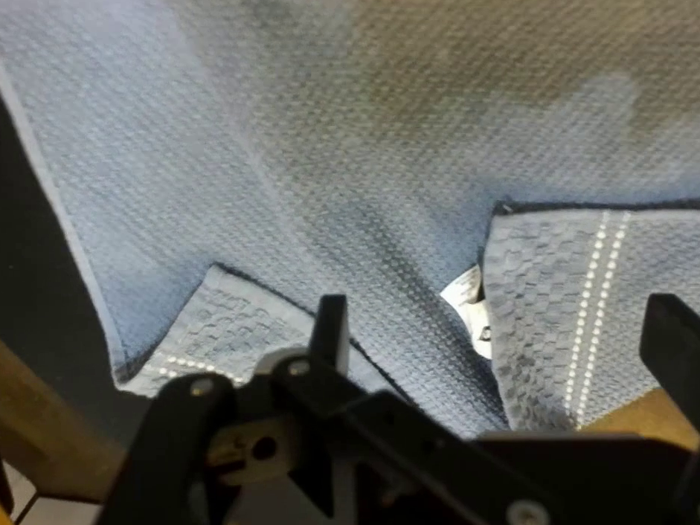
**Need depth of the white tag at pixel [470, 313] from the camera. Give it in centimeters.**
Looks like 27.3 centimeters.

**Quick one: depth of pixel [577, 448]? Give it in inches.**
The depth is 3.6 inches.

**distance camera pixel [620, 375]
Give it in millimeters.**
Somewhere near 282 millimeters.

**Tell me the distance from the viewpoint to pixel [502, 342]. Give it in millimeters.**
The camera is 279 millimeters from pixel [502, 342].

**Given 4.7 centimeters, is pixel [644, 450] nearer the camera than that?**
no

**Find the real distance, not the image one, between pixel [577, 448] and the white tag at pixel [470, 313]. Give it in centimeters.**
Approximately 18.2 centimeters.

